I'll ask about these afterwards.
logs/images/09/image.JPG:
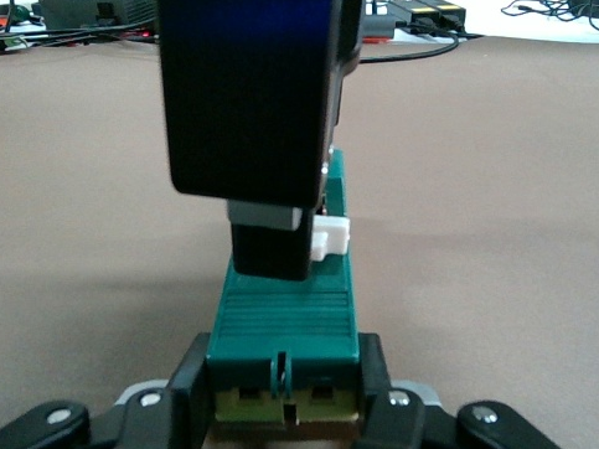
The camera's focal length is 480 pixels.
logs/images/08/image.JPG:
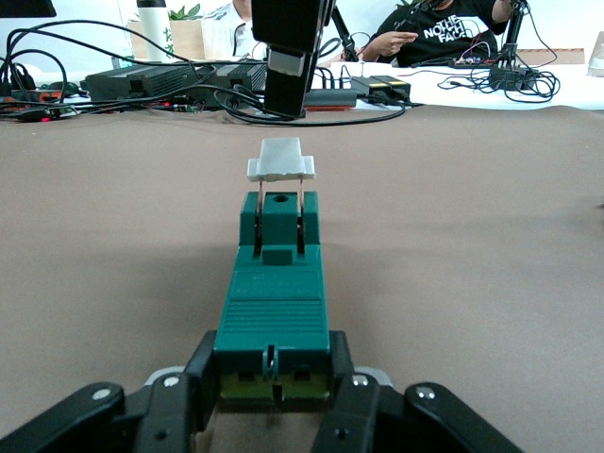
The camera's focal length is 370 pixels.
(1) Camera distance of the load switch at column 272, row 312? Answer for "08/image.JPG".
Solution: That's 5.8 in.
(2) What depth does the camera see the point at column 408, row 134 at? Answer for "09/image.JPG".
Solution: About 13.4 in.
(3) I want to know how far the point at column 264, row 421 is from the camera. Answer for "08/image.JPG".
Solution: Its depth is about 5.5 in.
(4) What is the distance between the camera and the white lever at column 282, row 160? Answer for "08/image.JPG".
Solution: 8.3 in or so.
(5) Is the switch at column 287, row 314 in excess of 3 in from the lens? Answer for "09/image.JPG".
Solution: Yes
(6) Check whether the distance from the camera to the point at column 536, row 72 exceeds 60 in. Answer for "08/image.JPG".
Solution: No
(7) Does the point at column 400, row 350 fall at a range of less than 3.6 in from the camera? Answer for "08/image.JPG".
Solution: No
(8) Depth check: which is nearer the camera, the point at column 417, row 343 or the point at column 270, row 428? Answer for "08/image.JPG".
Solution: The closer one is the point at column 270, row 428.
